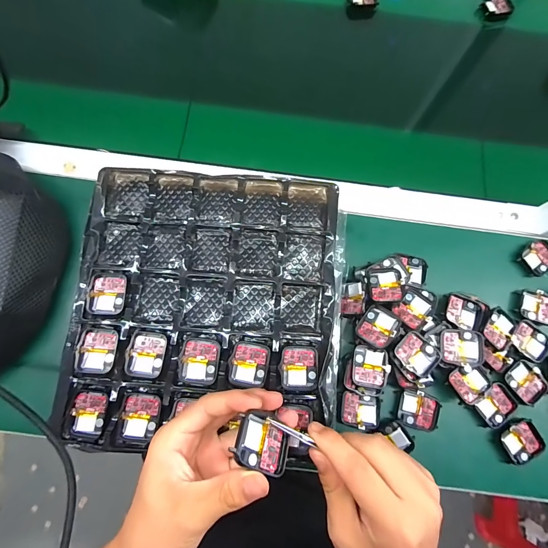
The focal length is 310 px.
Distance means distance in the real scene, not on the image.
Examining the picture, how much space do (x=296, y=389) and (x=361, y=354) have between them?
8.3 cm

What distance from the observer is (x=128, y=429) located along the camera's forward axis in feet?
0.949

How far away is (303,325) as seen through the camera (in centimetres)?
31.4

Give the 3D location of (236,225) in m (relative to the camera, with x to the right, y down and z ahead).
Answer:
(-0.040, -0.052, 0.331)

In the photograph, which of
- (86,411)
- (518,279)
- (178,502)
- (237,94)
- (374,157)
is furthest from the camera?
(374,157)

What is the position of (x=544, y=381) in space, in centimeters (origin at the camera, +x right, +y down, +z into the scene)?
(30.0, 12.0, 34.5)

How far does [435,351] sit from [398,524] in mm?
185

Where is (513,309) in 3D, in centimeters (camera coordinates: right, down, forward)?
(28.4, 4.2, 36.9)

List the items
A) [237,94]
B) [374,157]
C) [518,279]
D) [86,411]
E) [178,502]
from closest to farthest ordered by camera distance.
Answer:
[178,502] → [86,411] → [518,279] → [237,94] → [374,157]

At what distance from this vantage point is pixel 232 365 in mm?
301

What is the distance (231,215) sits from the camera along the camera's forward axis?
0.337 meters

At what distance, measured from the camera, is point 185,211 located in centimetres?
33.9

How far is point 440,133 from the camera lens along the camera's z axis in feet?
2.713

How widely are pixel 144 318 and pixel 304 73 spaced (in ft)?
2.321

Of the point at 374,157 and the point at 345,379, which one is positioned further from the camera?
the point at 374,157

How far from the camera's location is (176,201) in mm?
344

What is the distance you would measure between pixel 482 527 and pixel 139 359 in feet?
3.927

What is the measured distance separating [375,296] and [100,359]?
289 millimetres

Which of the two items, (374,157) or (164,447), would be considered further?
(374,157)

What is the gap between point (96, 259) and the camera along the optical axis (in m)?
0.325

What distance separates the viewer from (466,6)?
0.496 metres

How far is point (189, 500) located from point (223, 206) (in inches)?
10.26

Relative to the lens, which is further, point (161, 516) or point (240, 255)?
point (240, 255)
